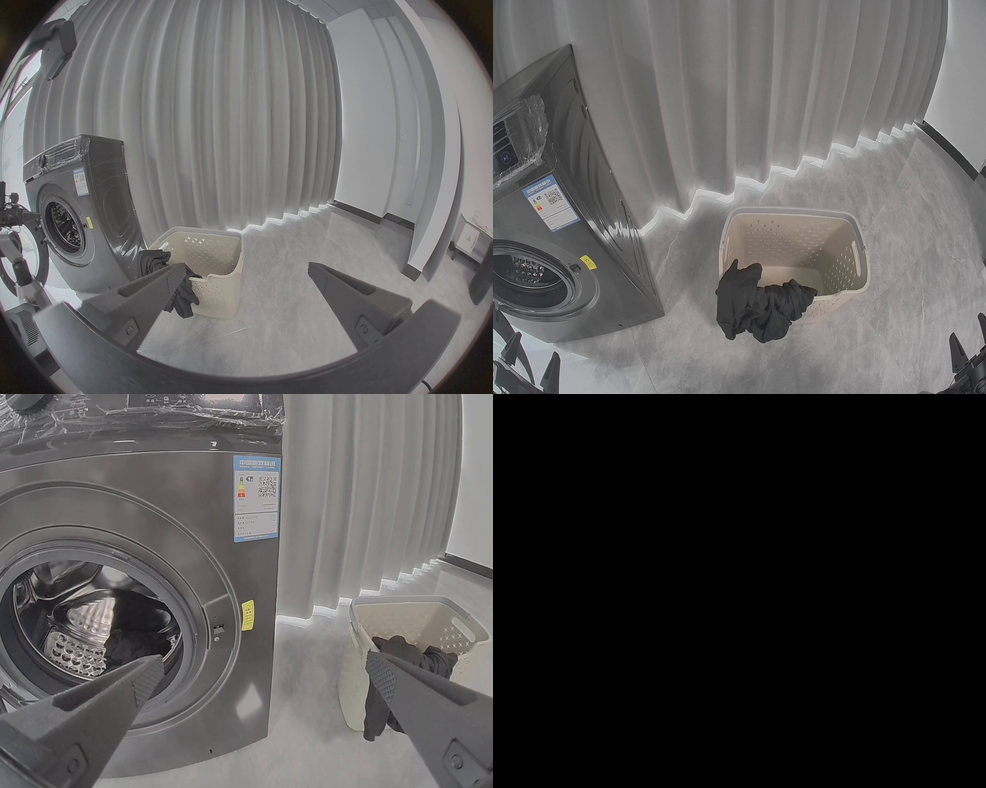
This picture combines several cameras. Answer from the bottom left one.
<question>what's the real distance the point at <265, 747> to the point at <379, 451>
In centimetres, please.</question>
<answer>Just about 125.1 centimetres.</answer>
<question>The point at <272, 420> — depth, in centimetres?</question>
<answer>About 20.6 centimetres.</answer>
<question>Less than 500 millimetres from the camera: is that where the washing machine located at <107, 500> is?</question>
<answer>yes</answer>
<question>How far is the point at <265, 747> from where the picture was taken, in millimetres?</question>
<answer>Estimated at 577 millimetres.</answer>
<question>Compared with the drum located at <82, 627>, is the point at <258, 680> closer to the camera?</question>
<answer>yes</answer>
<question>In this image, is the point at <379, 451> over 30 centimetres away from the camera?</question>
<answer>yes</answer>
